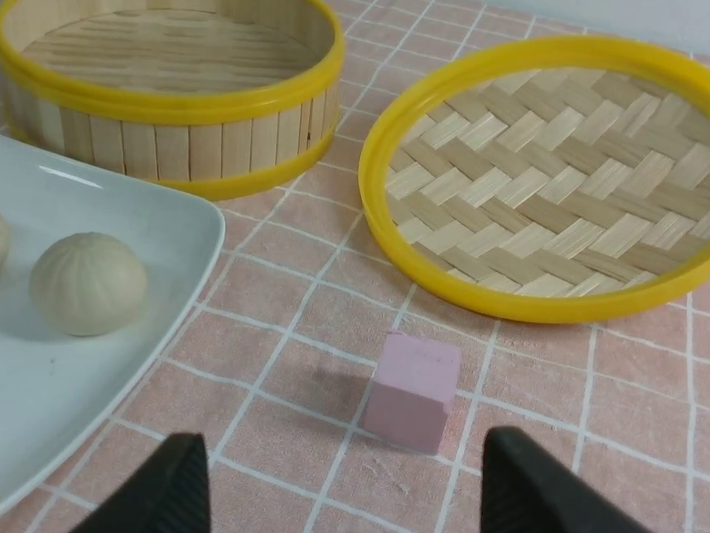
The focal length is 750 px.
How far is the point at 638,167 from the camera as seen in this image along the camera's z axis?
0.46 meters

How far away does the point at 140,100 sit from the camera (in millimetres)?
409

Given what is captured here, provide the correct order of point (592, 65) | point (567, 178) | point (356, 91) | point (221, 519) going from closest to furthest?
1. point (221, 519)
2. point (567, 178)
3. point (592, 65)
4. point (356, 91)

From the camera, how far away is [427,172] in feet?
1.58

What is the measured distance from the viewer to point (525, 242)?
43.9cm

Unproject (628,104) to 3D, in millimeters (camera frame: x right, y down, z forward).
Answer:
(171, -102, 487)

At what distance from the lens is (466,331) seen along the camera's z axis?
0.39 metres

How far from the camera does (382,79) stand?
611 mm

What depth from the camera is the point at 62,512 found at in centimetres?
28.4

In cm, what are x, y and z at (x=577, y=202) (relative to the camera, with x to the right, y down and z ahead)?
(13.1, -3.7, 45.4)

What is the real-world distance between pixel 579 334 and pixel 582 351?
1.2 centimetres

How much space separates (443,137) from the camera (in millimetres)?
500

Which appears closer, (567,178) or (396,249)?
(396,249)

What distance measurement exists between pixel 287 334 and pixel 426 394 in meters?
0.09

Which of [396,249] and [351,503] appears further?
[396,249]

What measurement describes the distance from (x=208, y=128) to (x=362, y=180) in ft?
0.33

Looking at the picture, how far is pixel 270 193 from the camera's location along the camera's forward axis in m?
0.47

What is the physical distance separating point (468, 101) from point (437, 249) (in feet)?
0.43

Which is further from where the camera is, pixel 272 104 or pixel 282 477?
pixel 272 104

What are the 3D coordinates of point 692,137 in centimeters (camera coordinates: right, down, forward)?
(19.8, -7.6, 45.8)

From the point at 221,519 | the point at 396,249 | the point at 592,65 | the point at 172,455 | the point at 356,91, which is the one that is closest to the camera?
the point at 172,455

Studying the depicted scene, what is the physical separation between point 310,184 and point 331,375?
0.541ft

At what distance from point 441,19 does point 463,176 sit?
29.9 centimetres
